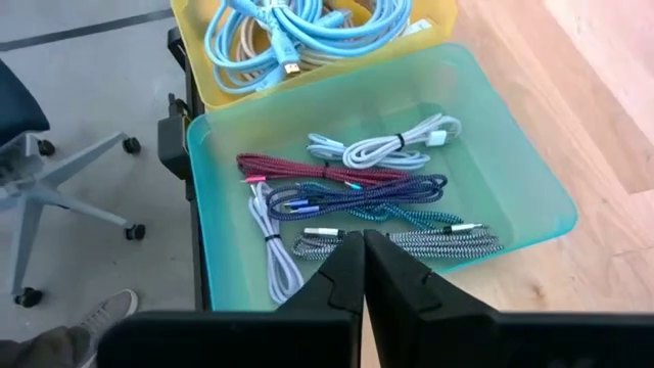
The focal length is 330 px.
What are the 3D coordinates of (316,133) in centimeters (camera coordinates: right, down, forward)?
(-1.2, -5.2, 33.3)

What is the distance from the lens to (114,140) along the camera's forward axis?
1317 millimetres

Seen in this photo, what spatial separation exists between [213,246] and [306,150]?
0.411 feet

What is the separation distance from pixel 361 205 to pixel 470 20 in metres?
0.283

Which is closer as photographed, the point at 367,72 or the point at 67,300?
the point at 367,72

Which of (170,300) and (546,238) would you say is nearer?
(546,238)

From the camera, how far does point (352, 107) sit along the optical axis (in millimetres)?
326

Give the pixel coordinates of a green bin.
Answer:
(553,209)

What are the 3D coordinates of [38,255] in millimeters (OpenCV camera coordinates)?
(-1077, 259, 1206)

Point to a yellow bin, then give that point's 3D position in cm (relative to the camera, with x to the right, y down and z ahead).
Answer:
(189, 25), at (-14.8, -17.1, 34.7)

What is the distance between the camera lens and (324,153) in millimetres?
312

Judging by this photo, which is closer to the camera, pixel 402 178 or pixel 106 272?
pixel 402 178

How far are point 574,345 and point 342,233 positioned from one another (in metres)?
0.248

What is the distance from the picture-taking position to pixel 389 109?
342 millimetres

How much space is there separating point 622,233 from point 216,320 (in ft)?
1.174

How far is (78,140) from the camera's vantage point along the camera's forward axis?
1.421 m

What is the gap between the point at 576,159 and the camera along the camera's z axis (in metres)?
0.308

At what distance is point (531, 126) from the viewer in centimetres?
32.7

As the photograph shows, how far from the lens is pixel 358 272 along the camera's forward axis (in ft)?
0.238
